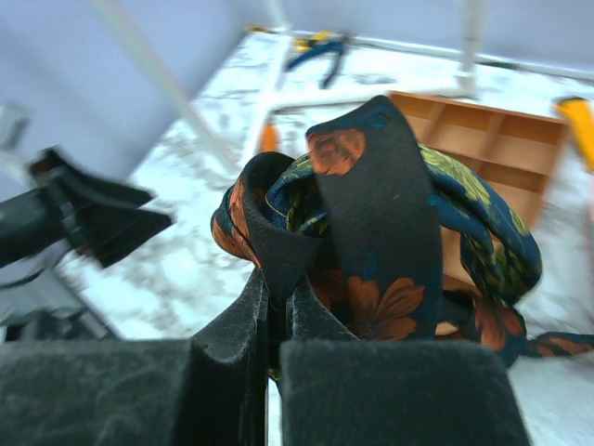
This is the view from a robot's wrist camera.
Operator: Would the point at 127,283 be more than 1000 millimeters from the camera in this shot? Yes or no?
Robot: No.
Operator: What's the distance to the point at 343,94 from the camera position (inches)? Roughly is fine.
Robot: 26 inches.
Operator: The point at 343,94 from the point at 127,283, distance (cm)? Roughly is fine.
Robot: 52 centimeters.
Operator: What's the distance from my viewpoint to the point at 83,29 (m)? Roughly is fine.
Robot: 0.66 meters.
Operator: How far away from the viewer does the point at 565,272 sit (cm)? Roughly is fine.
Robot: 43 centimeters.
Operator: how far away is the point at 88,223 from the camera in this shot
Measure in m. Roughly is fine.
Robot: 0.33 meters.
